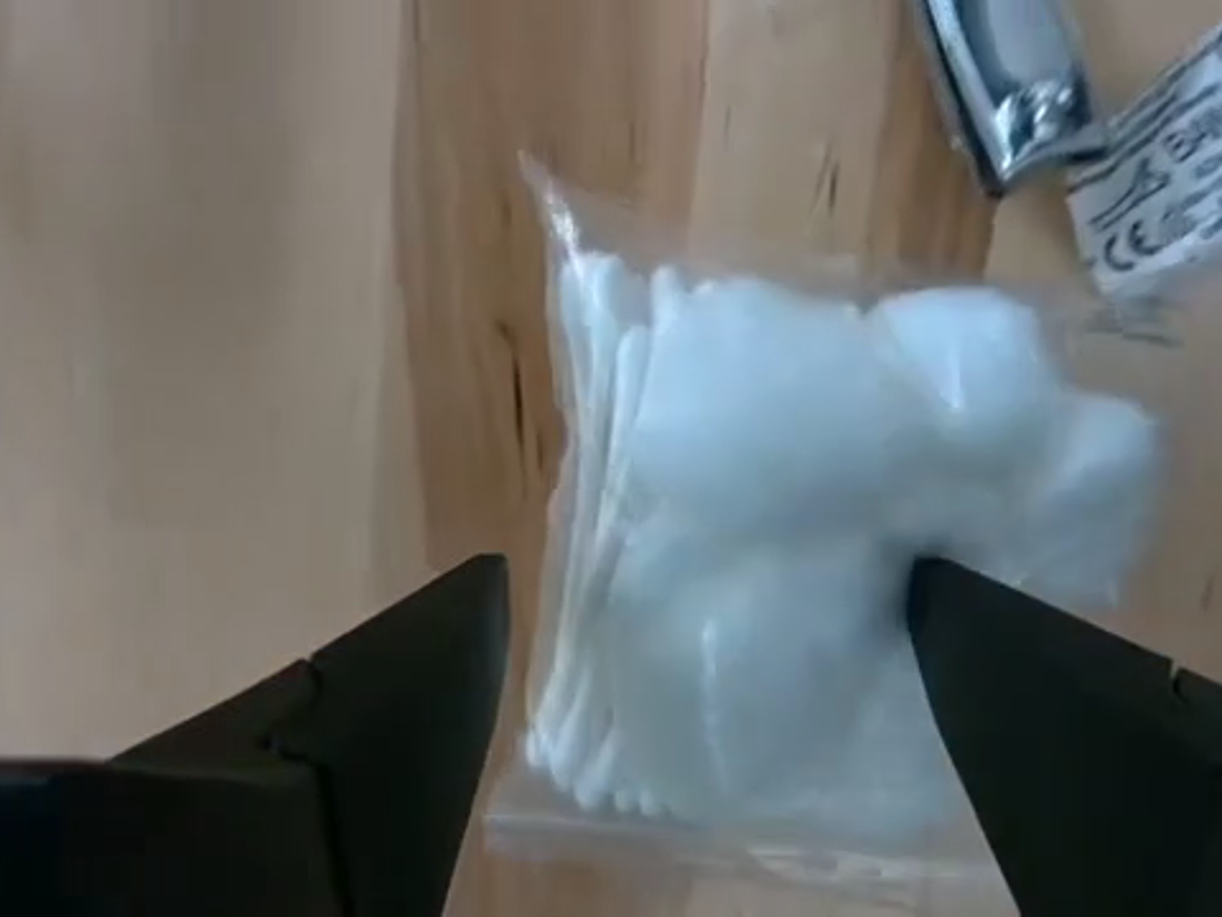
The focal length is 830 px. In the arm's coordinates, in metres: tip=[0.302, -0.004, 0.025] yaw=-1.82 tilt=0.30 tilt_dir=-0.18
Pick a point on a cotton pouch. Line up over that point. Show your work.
Cotton pouch: at (800, 551)
Spot straight below the gripper: (715, 609)
Error right in the image ~ 0.010 m
Error up in the image ~ 0.009 m
Image right, in the arm's axes = (cos(yaw), sin(yaw)) = (cos(-1.82), sin(-1.82)) = (-0.247, -0.969)
Image up, in the arm's axes = (-sin(yaw), cos(yaw)) = (0.969, -0.247)
Move = error right * image right + error up * image up = 0.010 * (-0.247, -0.969) + 0.009 * (0.969, -0.247) = (0.006, -0.012) m
Goal = tip + move = (0.302, -0.004) + (0.006, -0.012) = (0.308, -0.016) m
Length of the move = sqrt(0.006**2 + (-0.012)**2) = 0.013 m
Lined up already (within 0.02 m)? 0.013 < 0.02, so yes
